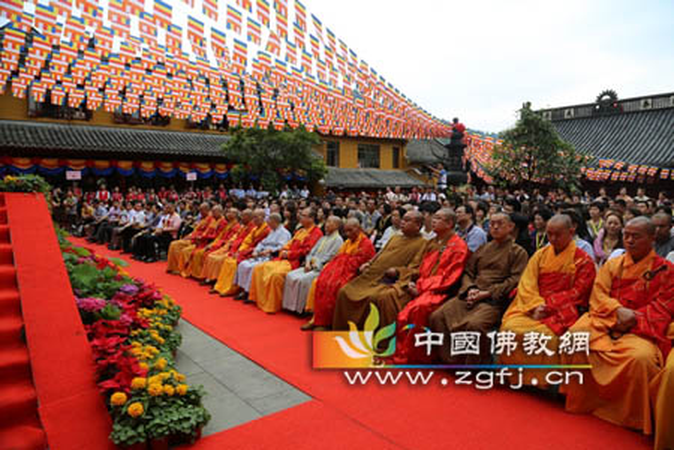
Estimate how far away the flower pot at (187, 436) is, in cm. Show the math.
Opposite edges: (170, 442), (202, 432)
Real size ≈ 21.6 cm
Size in the image = √((202 − 170)² + (442 − 432)²) = 34 px
Focal length ≈ 440 px
Depth = focal length × real size ÷ size in the image = 440 × 21.6 ÷ 34 = 279.5 cm
